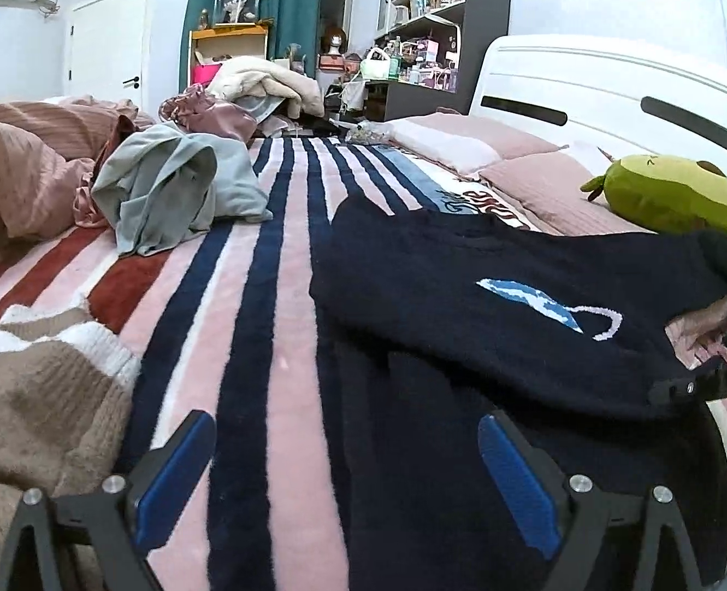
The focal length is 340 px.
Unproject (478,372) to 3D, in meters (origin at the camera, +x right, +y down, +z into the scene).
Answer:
(0.074, 0.048, 0.202)

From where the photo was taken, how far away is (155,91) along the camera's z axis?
6.853ft

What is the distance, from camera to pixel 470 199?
659 millimetres

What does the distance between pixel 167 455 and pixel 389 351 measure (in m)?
0.160

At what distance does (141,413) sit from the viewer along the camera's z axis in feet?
0.551

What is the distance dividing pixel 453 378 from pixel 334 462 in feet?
0.296

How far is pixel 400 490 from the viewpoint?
0.468ft

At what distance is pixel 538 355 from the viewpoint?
0.236 meters

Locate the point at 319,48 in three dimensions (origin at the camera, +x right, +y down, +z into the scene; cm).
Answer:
(-34.0, -209.5, 225.1)

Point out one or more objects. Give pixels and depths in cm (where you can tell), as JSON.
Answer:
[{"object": "beige-and-white knit garment", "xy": [5, 419]}, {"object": "navy knit sweater", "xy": [458, 321], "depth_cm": 25.0}, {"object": "white headboard", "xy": [622, 86]}, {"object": "striped blanket", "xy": [261, 332], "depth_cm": 25.4}, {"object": "grey-green garment", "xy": [169, 189], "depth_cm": 34.9}, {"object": "green plush toy", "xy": [677, 195]}]

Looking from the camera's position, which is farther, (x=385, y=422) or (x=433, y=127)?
(x=433, y=127)

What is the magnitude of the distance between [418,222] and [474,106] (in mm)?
1243

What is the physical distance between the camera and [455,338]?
0.224 metres

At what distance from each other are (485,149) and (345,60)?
7.318ft

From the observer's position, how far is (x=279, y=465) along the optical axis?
16.1 centimetres

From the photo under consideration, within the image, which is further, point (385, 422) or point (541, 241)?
point (541, 241)

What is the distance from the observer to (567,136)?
842 millimetres
